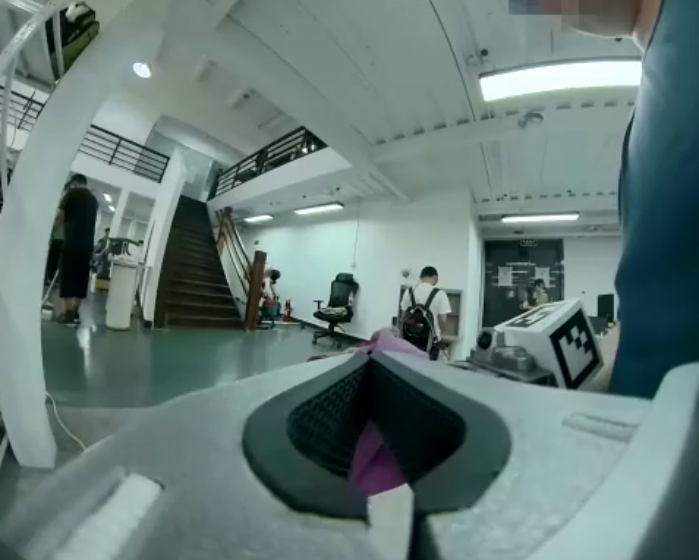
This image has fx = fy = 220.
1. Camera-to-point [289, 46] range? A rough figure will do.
4 feet
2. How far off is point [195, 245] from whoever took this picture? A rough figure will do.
14 feet
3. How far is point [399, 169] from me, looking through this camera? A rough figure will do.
9 feet
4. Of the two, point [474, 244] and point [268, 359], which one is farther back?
point [474, 244]
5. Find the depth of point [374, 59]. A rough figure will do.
4 feet
